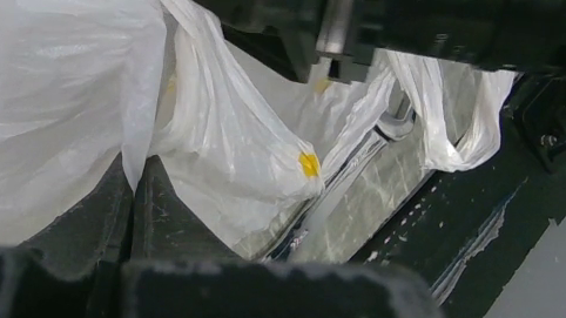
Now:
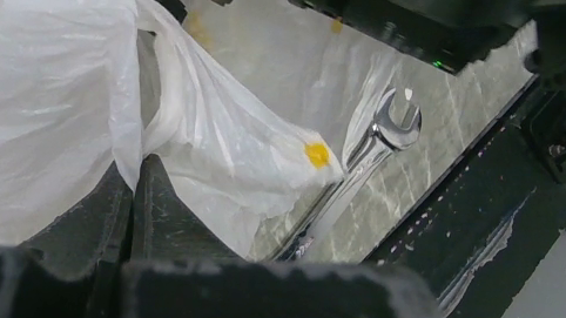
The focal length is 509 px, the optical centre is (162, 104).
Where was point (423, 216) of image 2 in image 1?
[416, 207]
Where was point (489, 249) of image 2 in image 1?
[480, 239]
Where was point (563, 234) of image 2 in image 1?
[552, 223]
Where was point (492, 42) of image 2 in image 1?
moved
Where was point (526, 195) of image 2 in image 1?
[518, 185]
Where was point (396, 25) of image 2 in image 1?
moved
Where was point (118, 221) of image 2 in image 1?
on the gripper
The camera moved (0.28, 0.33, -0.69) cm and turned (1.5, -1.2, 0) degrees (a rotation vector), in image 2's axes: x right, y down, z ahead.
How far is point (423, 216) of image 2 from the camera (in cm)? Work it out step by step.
Match in image 1: (416, 207)
Lens distortion: small
Without the rotation = (416, 207) rotated by (-1.5, 1.2, 0) degrees = (431, 222)
Parallax in x = 431 − 423 = 8 px, too small to triangulate
Estimated depth ≈ 40.4 cm
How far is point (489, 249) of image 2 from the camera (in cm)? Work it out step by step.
Match in image 1: (480, 239)
Lens distortion: small
Without the rotation = (480, 239) rotated by (-1.5, 1.2, 0) degrees = (497, 255)
Parallax in x = 497 − 489 = 8 px, too small to triangulate
Estimated depth ≈ 42.1 cm
